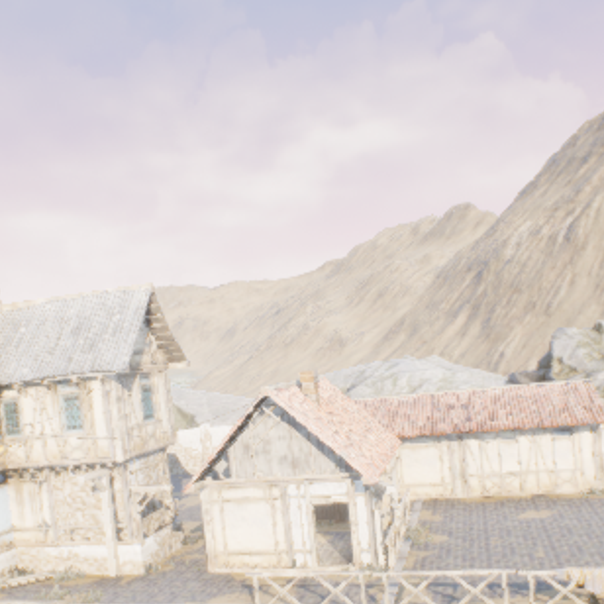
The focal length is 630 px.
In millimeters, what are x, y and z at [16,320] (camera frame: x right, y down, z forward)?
(-10705, 875, 23635)

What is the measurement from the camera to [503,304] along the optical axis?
234ft

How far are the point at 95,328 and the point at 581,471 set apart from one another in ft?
66.6

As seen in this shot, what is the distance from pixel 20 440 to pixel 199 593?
8.55m

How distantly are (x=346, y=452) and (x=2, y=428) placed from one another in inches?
485

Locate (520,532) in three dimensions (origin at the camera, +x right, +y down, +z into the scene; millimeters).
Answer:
(7653, 8151, 21022)

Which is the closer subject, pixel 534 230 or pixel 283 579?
pixel 283 579

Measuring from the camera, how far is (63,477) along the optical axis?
852 inches

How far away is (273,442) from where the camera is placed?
19572 millimetres

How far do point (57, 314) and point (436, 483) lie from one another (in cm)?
1722

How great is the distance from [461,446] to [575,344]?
1448 centimetres

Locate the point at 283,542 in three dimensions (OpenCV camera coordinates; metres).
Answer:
(-0.60, 7.84, 19.35)

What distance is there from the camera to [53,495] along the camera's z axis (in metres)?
21.7

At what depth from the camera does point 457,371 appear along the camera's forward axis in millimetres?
46136

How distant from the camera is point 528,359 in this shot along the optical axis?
58.2 meters

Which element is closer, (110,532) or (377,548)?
(377,548)

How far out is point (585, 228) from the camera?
231 feet

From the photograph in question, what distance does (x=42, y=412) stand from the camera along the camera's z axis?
2136 centimetres

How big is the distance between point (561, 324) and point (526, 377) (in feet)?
78.2

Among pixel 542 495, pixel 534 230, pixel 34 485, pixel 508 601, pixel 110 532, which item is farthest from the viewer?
pixel 534 230

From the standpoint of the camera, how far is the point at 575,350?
3680 centimetres

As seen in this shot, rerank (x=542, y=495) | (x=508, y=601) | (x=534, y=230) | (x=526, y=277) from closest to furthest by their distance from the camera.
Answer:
1. (x=508, y=601)
2. (x=542, y=495)
3. (x=526, y=277)
4. (x=534, y=230)

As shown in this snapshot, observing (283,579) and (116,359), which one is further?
(116,359)
